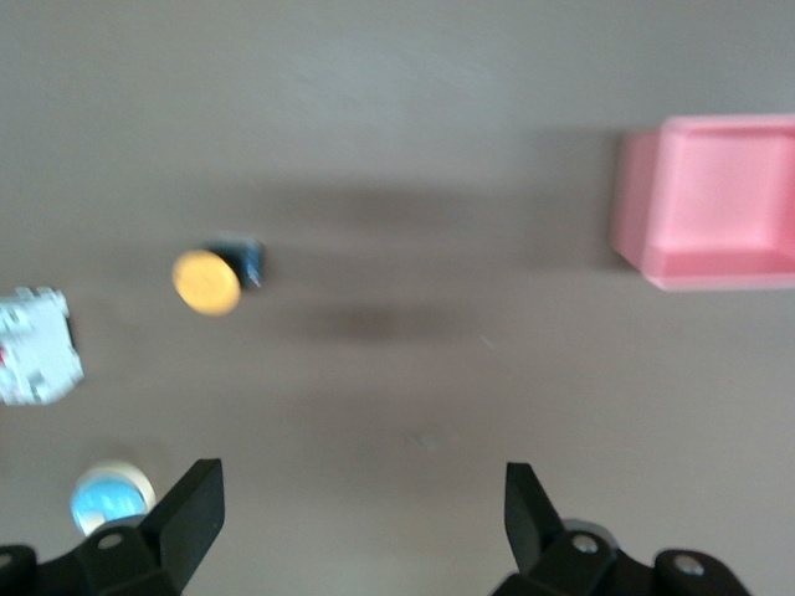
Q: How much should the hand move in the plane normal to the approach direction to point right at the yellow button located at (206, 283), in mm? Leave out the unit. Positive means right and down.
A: (-112, -53)
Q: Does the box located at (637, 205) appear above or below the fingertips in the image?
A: above
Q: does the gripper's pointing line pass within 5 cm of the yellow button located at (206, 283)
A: no
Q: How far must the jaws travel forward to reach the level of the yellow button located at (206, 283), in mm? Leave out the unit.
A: 153
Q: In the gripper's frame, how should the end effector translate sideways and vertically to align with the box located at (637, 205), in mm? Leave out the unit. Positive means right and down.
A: (191, -107)
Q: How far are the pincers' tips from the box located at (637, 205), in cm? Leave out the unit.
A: 30.1
